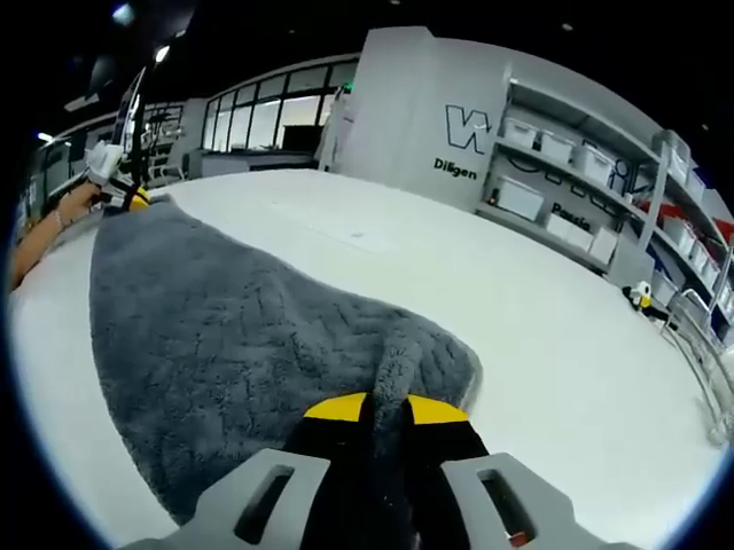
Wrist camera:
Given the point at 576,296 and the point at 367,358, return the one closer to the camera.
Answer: The point at 367,358 is closer to the camera.
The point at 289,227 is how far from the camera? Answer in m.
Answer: Looks like 0.324 m.
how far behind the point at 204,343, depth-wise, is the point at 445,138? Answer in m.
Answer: Just about 1.994 m.
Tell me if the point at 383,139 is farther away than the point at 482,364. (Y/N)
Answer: Y.
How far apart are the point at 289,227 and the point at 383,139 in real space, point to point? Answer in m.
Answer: Straight line: 2.528 m.
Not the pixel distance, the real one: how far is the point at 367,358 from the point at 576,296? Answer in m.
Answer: Looks like 0.438 m.
